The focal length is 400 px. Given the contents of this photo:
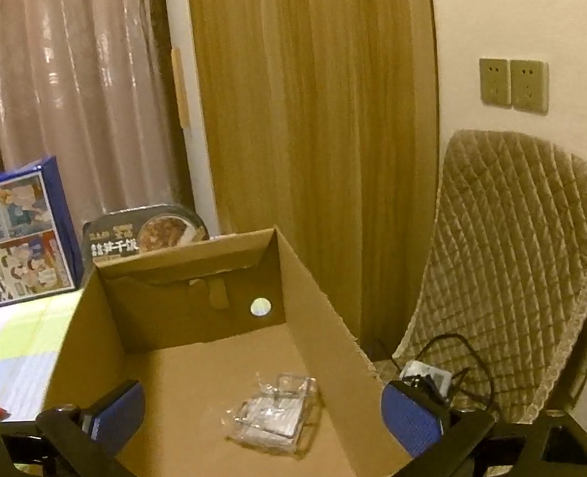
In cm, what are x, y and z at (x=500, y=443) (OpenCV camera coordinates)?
(4.6, 4.2, 7.2)

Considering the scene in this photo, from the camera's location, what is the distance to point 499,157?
2.056 feet

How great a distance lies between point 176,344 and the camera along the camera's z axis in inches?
18.41

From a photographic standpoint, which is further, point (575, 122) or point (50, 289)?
point (50, 289)

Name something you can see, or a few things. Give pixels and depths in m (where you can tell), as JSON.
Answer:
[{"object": "pack", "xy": [275, 415], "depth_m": 0.339}, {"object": "quilted chair", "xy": [512, 263], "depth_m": 0.611}, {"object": "power strip", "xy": [423, 380]}]

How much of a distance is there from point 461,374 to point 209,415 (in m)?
0.557

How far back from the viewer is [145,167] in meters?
1.414

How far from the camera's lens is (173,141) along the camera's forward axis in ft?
4.697

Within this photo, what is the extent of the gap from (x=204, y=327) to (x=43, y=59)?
1324mm

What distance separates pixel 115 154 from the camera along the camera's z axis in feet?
4.524

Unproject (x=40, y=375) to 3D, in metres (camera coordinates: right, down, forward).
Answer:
(-0.318, 0.166, 0.428)

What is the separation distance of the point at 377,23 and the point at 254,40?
25.1 cm

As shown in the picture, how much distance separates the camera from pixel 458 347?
0.749 meters

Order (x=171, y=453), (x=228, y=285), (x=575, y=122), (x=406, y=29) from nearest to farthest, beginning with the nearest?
(x=171, y=453) < (x=228, y=285) < (x=575, y=122) < (x=406, y=29)

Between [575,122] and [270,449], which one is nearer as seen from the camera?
[270,449]

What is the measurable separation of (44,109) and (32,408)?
1.277m

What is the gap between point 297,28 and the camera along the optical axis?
2.262 feet

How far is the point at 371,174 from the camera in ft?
2.757
